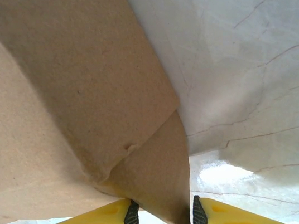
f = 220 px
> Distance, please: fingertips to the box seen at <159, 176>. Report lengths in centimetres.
1.7
